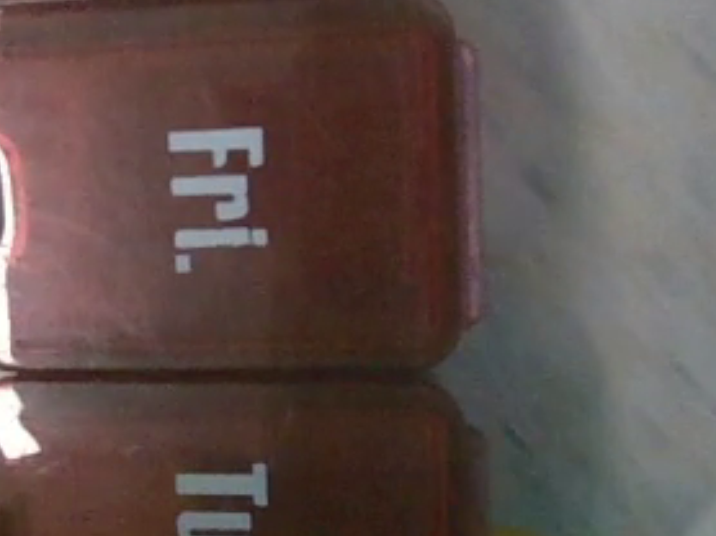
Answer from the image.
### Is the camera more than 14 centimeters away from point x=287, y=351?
Nope

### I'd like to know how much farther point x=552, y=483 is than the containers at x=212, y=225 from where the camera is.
Around 3.6 centimeters

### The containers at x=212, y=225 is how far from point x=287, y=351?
Around 1.0 centimeters

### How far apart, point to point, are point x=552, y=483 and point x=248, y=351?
Around 4.6 centimeters

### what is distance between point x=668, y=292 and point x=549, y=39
Around 2.7 centimeters

